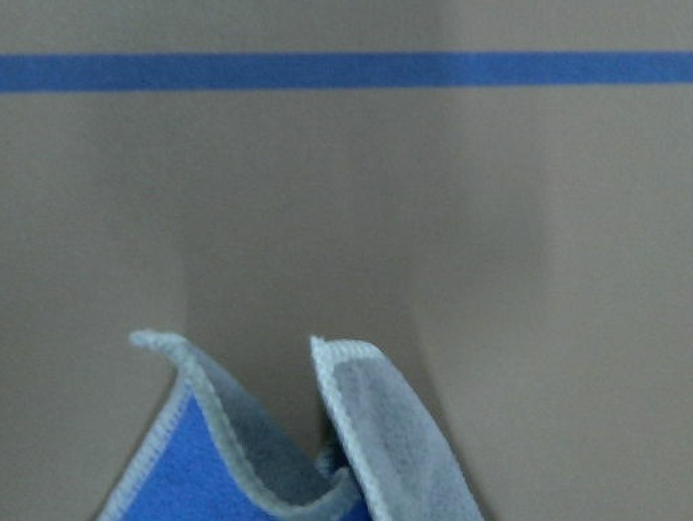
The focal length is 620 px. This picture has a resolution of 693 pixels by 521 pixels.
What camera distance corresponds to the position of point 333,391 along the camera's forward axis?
18.2cm

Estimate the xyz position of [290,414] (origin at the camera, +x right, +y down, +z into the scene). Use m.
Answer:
(-0.017, 0.047, 0.191)

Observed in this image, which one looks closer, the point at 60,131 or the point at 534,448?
the point at 60,131

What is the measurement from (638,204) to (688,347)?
0.175 feet

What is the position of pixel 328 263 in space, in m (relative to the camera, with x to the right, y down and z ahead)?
(-0.006, 0.001, 0.189)

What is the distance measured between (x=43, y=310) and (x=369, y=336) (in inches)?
3.78

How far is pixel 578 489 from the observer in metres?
0.213

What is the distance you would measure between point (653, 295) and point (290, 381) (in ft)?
0.407

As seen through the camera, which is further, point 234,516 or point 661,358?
point 661,358

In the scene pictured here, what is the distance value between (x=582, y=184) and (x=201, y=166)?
12.0 centimetres

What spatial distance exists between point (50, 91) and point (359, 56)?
8.8cm

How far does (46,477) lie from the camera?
0.593ft

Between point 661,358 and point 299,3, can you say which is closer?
point 299,3

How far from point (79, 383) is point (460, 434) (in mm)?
119

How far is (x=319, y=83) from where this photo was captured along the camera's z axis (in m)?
0.182

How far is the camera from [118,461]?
18.4 centimetres

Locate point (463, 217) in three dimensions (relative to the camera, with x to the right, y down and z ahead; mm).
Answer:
(37, -13, 195)

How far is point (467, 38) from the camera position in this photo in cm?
18.8

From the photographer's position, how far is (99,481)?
18.4cm

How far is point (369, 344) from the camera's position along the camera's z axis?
0.634 ft

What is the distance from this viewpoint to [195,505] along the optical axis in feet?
0.601
